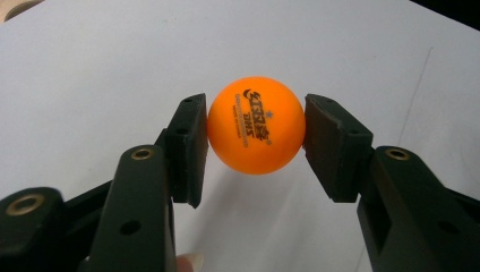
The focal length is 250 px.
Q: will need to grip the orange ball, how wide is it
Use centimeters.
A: about 3.8 cm
